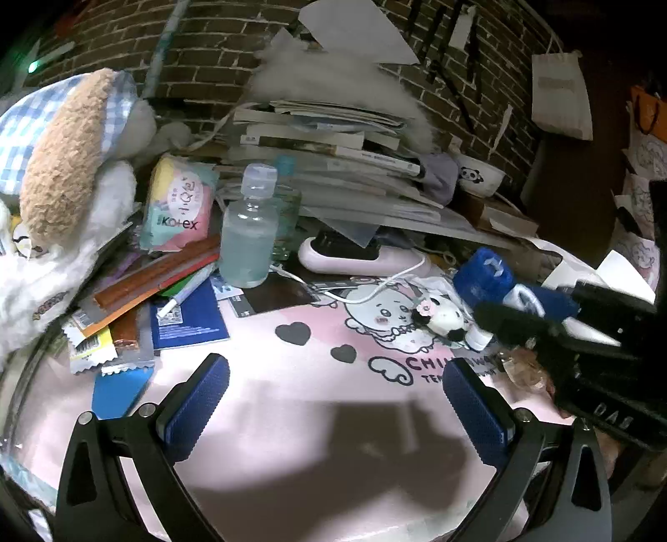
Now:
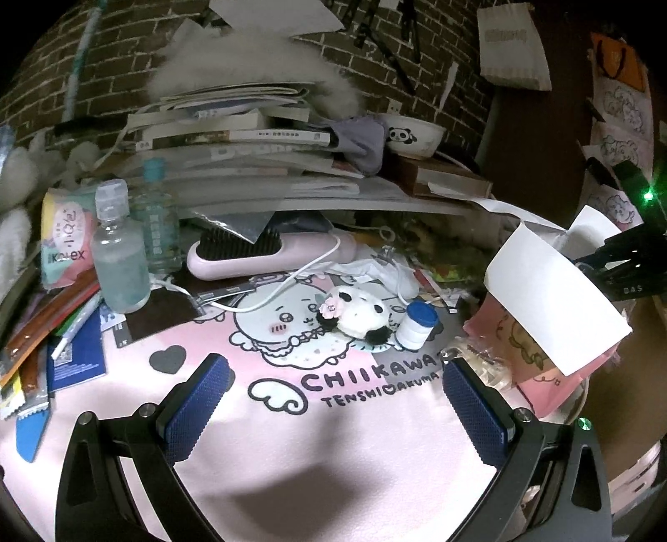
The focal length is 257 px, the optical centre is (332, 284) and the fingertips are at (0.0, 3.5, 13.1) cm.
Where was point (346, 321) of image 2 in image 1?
[436, 320]
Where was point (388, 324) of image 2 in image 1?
[463, 327]
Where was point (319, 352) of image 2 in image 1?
[415, 342]
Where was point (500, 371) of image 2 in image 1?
[539, 375]
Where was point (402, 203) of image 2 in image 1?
[471, 234]
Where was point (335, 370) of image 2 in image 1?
[427, 357]
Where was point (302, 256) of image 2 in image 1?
[394, 266]
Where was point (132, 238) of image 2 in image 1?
[272, 219]
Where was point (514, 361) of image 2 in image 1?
[549, 369]
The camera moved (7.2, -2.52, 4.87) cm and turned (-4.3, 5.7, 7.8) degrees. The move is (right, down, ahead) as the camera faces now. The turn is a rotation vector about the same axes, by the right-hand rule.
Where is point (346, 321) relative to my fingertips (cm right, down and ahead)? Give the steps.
Match in image 1: (436, 320)
Lens distortion: too large to triangulate
Depth by eye ~ 20.2 cm
Right of the camera = (x - centre x) * depth / focal length = (346 - 332) * 20.2 / 257 = 1.1 cm
Down from the camera = (y - centre y) * depth / focal length = (321 - 284) * 20.2 / 257 = 2.9 cm
Offset = (right, down, depth) - fingertips = (1.1, 2.9, 20.2) - (0.0, 3.5, 13.1) = (1.1, -0.6, 7.1) cm
Between the fingers? no
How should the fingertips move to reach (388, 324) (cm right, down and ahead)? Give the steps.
Match in image 1: (463, 327)
Lens distortion: too large to triangulate
Depth by eye ~ 21.6 cm
Right of the camera ~ 4.8 cm
Down from the camera ~ 3.5 cm
Offset = (right, down, depth) - fingertips = (4.8, 3.5, 21.6) - (0.0, 3.5, 13.1) = (4.8, 0.0, 8.5) cm
Between the fingers? no
